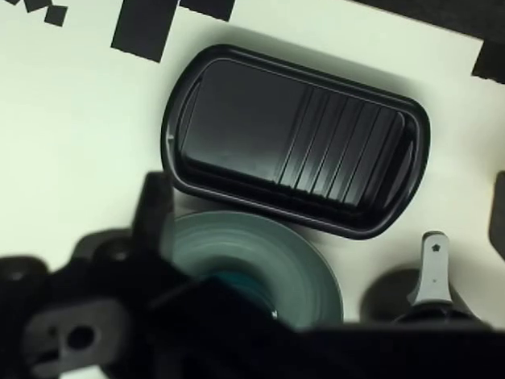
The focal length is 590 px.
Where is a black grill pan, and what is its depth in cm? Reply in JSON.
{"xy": [297, 138], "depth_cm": 59.3}
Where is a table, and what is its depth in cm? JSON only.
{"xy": [20, 171], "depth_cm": 61.0}
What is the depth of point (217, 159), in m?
0.604
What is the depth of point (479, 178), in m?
0.609
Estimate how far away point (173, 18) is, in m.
0.567
